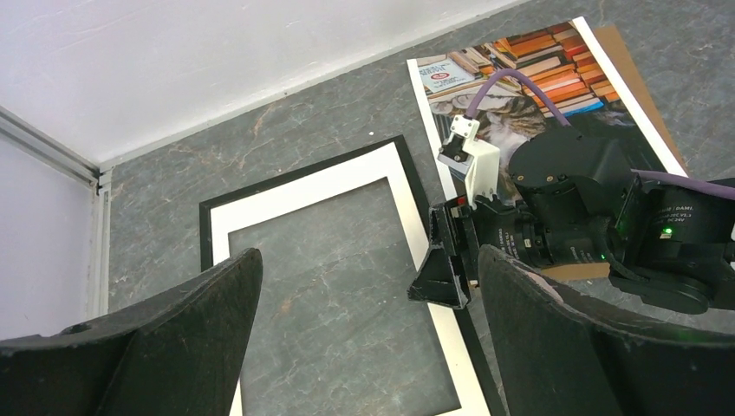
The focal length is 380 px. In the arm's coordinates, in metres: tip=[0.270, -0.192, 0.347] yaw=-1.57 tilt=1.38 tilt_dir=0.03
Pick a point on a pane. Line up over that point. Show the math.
Pane: at (345, 357)
Where the gripper would land: (424, 358)
Error right in the image ≈ -0.095 m
Error up in the image ≈ 0.004 m
Image right, in the arm's axes = (cos(yaw), sin(yaw)) = (cos(-1.57), sin(-1.57)) = (0.001, -1.000)
Image up, in the arm's axes = (-sin(yaw), cos(yaw)) = (1.000, 0.001)
Move = error right · image right + error up · image up = -0.095 · (0.001, -1.000) + 0.004 · (1.000, 0.001) = (0.004, 0.095) m
Goal = tip + move = (0.270, -0.192) + (0.004, 0.095) = (0.274, -0.097) m
Length of the move = √(0.004² + 0.095²) = 0.095 m
Lined up to begin with (within 0.02 m)? 0.095 ≥ 0.02, so no
